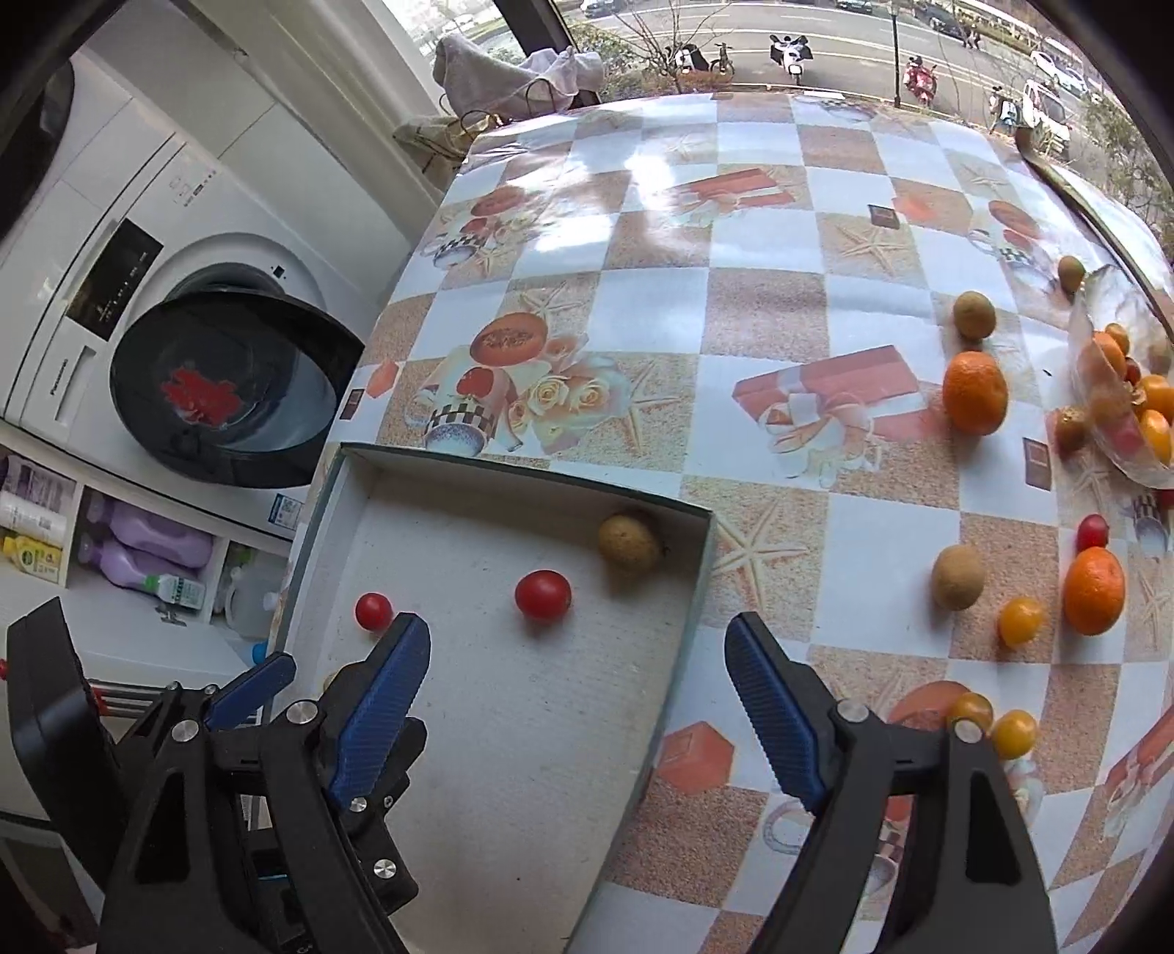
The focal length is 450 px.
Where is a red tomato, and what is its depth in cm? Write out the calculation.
Pixel: (544, 591)
Endpoints: (514, 595), (571, 595)
Size in the image = 571 - 514 = 57 px
True size ≈ 2.3 cm
Distance from the camera = focal length * true size / size in the image = 450 * 2.3 / 57 = 18.2 cm
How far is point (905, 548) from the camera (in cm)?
15.0
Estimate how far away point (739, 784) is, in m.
0.147
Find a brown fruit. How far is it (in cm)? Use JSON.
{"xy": [960, 574], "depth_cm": 12.2}
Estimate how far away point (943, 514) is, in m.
0.147
